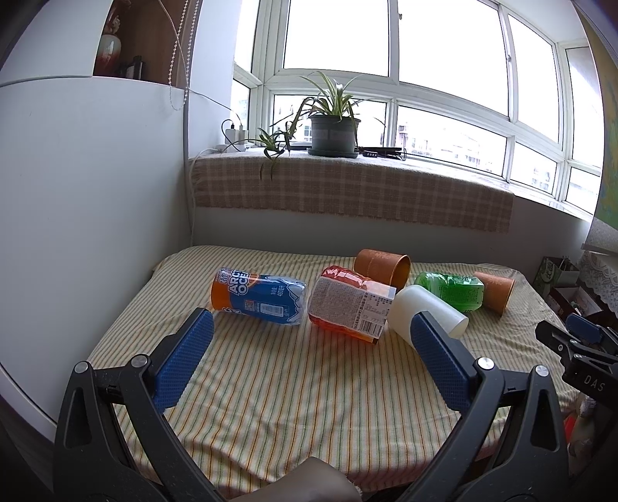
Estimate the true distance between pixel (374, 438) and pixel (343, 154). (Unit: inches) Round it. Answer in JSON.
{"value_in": 24}
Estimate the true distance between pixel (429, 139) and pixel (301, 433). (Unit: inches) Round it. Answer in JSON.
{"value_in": 56}
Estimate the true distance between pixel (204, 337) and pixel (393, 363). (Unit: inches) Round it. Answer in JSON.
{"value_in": 10}
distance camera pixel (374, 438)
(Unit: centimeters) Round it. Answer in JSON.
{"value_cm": 16}
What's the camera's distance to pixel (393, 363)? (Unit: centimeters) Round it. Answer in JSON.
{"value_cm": 25}
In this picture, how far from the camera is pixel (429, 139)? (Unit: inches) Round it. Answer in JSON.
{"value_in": 45}
